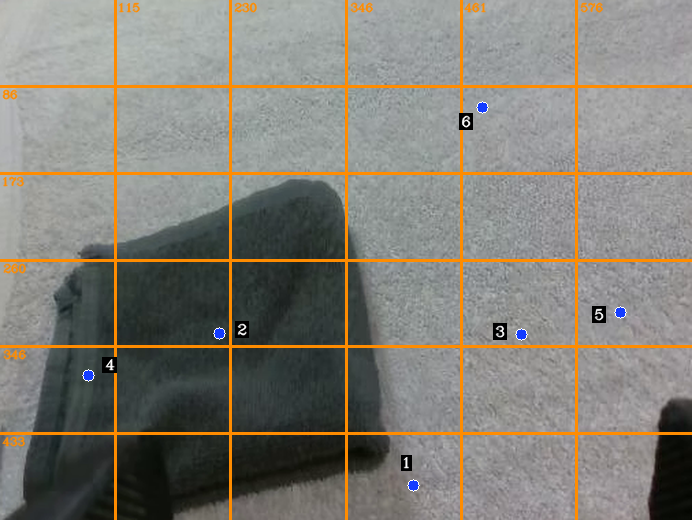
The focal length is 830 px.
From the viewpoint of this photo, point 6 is 48.4 centimeters away.
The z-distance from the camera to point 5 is 37.7 centimeters.
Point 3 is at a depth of 37.9 centimeters.
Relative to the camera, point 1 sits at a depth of 34.1 centimeters.
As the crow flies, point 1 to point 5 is 12.4 centimeters.
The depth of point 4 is 36.9 centimeters.
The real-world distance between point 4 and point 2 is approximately 5.9 centimeters.
